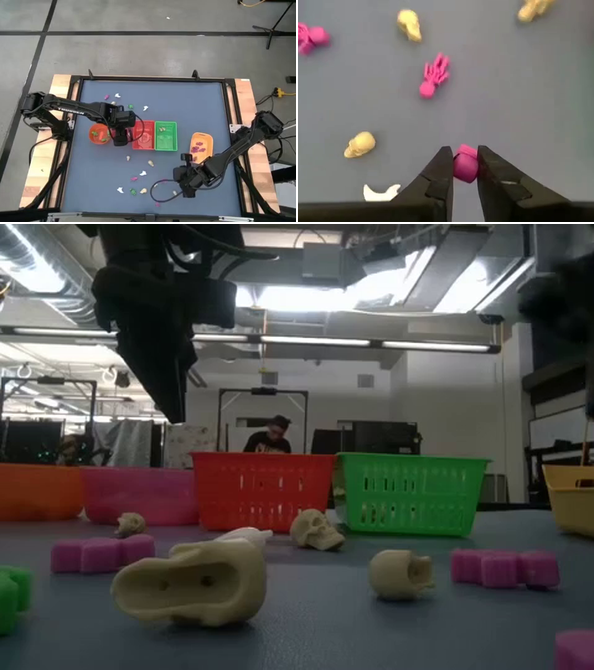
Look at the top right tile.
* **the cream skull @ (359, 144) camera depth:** 15.9 cm
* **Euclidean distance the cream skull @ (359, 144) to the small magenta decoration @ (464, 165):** 9.4 cm
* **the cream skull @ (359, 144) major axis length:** 2.5 cm
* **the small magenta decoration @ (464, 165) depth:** 9.4 cm
